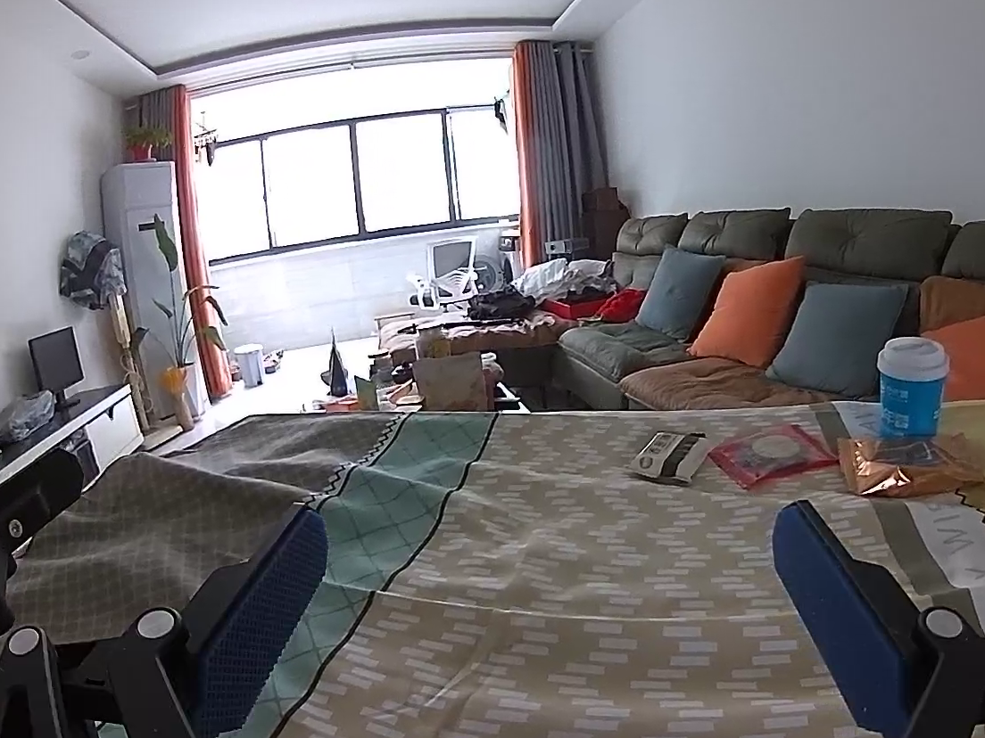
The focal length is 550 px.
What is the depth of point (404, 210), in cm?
483.8
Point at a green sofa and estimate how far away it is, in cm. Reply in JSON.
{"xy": [867, 264], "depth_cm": 147.9}
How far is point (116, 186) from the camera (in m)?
2.518
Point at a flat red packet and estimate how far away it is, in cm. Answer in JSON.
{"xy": [769, 451], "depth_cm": 37.0}
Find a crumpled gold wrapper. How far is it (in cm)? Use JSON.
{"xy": [907, 464], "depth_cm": 30.2}
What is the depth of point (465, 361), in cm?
128.9
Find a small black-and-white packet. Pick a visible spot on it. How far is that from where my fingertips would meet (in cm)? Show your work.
Where the fingertips would meet: at (552, 503), depth ≈ 12.9 cm
Small black-and-white packet: at (671, 455), depth ≈ 37.2 cm
Forward = object depth - fingertip depth = 37.2 - 12.9 = 24.3 cm
Right of the fingertips ≈ 8.5 cm
Down from the fingertips ≈ 3.5 cm
Distance = √(forward² + right² + down²) = √(24.3² + 8.5² + 3.5²) = 26.0 cm
